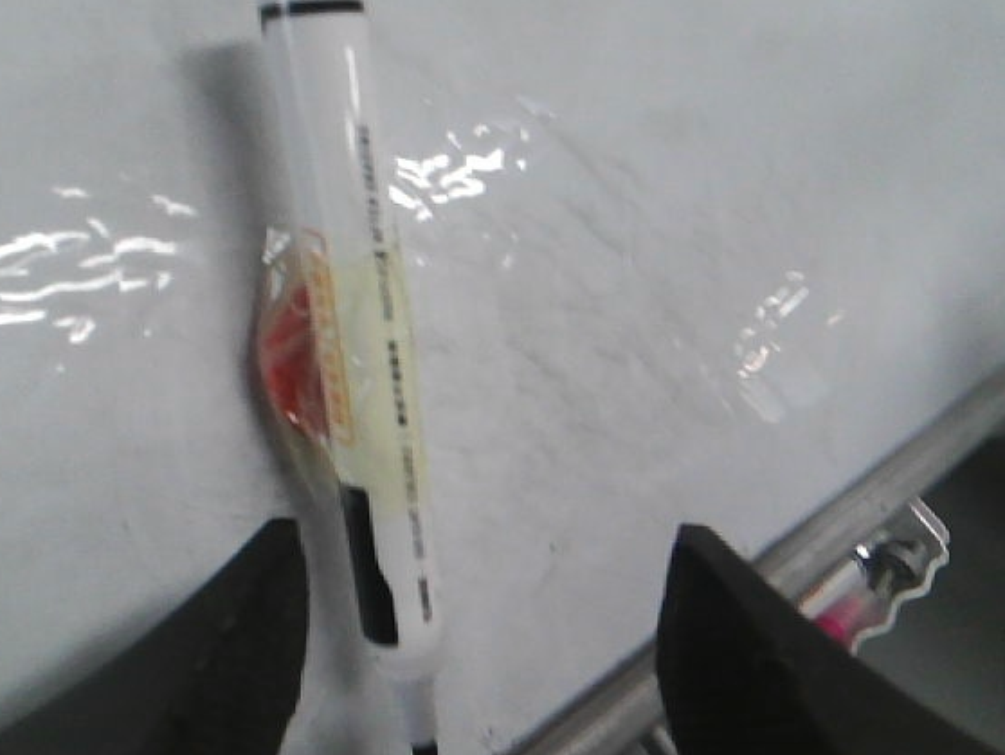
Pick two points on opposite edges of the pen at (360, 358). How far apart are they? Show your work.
Actual size: about 1.5 cm
Edge pixels: (319, 365), (413, 350)
Size in pixels = sqrt((413 - 319)^2 + (365 - 350)^2) = 95 px
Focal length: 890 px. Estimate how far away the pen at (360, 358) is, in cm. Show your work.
Depth = focal length * actual size / size in pixels = 890 * 1.5 / 95 = 14.1 cm
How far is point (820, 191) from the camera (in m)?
0.27
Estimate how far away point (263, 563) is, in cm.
9.7
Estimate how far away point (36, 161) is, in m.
0.14
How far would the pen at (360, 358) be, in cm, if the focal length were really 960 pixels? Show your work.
Depth = focal length * actual size / size in pixels = 960 * 1.5 / 95 = 15.2 cm
